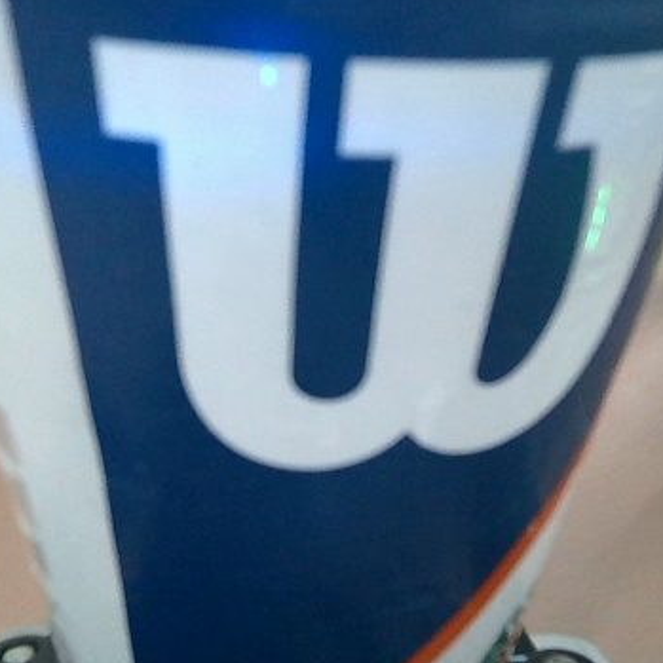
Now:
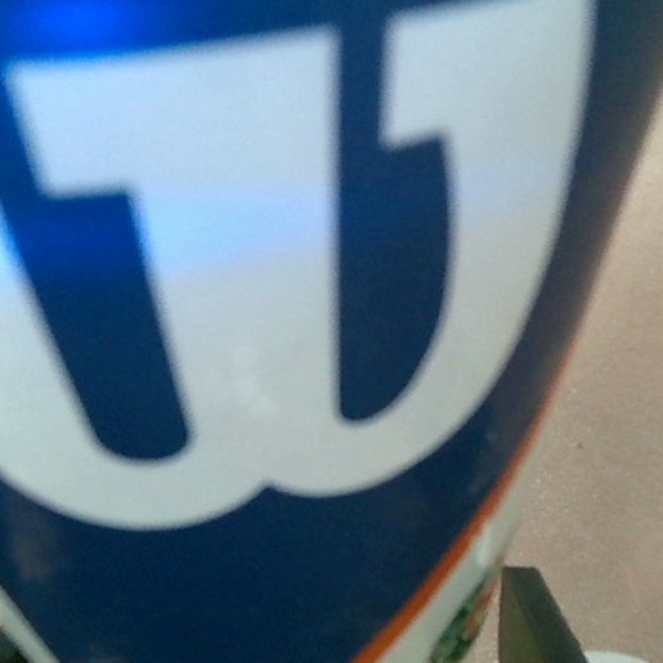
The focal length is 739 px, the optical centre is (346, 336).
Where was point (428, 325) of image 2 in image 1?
moved
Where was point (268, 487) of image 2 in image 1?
moved
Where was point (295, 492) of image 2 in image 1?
moved
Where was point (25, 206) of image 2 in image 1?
moved
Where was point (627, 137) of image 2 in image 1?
moved
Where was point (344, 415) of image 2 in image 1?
moved
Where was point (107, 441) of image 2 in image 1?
moved
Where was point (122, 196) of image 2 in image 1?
moved
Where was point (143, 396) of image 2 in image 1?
moved
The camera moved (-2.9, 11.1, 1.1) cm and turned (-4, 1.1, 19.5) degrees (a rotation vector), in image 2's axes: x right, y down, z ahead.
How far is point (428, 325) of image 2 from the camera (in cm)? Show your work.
In image 1: it moved, so can't triangulate
Depth by eye ~ 6.6 cm
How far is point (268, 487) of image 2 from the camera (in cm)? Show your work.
In image 1: it moved, so can't triangulate
Depth by eye ~ 7.1 cm
